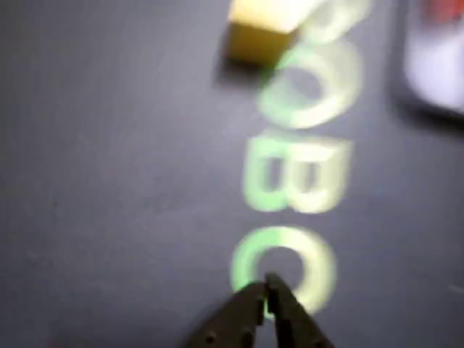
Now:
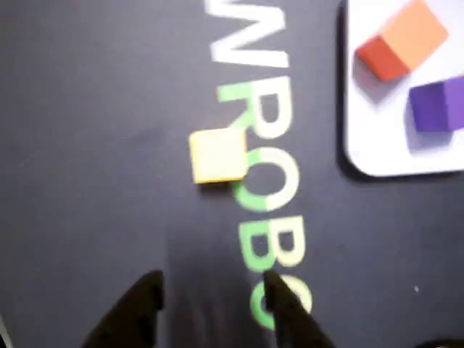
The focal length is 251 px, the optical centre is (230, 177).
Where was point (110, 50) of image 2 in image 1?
out of view
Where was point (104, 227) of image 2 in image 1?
[79, 123]
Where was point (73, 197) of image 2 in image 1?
[54, 72]
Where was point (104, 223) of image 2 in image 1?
[81, 119]
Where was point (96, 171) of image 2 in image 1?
[100, 51]
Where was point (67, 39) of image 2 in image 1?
out of view
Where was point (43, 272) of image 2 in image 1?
out of view
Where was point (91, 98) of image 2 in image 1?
out of view
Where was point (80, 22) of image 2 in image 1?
out of view
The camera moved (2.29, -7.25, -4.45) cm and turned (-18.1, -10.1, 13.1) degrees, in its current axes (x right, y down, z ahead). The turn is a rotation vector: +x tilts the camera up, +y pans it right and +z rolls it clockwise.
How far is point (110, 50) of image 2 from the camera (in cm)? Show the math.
Match in image 1: out of view, so can't triangulate
Estimated depth ≈ 13.4 cm
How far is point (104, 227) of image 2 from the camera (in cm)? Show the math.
Match in image 1: (79, 123)
Lens distortion: small
Corrected for the turn = (79, 123) rotated by (18.1, 10.1, -13.1) degrees = (105, 74)
Shift in y = 74 - 227 = -153 px
Pixels from centre = 74 - 177 = -103 px
Depth = (focal length * move down - pixels from centre * move ahead) / shift = (251 * (-7.25) - (-103) * (-4.45)) / (-153) = (-1819.75 - 458.35) / (-153) = -2278.1 / (-153) = 14.9 cm
